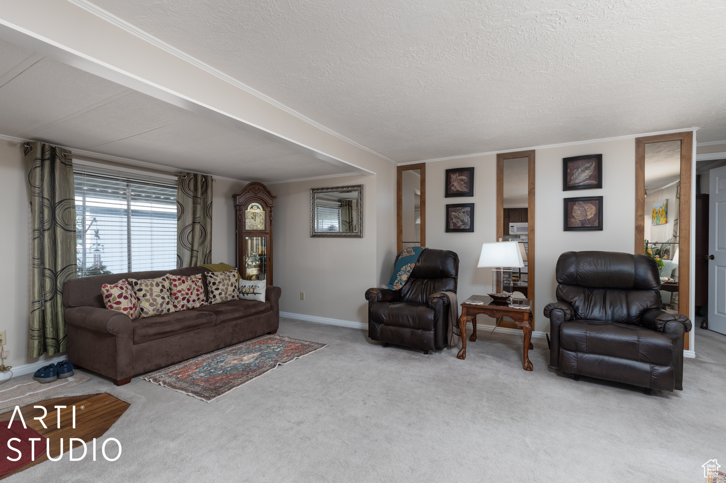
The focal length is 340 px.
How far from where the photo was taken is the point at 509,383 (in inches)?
115

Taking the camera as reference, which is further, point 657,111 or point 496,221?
point 496,221

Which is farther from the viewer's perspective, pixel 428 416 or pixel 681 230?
pixel 681 230

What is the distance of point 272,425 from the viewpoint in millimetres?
2258

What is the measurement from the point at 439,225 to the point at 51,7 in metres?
4.21

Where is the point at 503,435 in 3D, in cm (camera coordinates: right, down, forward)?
(88, 121, 216)

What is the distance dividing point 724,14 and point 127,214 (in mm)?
5294

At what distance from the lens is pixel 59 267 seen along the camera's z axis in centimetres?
332

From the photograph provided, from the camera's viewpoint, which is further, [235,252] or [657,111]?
[235,252]

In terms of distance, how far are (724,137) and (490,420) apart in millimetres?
4271

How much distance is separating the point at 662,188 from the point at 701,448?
2823 mm

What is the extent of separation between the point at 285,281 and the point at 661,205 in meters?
4.99

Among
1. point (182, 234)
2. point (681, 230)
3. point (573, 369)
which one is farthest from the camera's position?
point (182, 234)

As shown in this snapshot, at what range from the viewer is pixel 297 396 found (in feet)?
8.77

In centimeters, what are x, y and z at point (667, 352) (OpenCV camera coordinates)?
(233, 85, 264)

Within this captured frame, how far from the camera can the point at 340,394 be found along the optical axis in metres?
2.71

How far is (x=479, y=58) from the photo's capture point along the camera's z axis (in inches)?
86.4

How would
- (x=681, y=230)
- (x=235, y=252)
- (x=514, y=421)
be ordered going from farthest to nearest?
(x=235, y=252) → (x=681, y=230) → (x=514, y=421)

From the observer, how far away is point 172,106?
2457 mm

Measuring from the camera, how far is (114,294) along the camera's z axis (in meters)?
3.23

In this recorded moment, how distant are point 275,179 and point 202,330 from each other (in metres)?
2.71

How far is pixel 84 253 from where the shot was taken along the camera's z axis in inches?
145

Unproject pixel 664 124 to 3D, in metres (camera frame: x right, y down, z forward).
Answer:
(3.01, -1.16, 3.44)
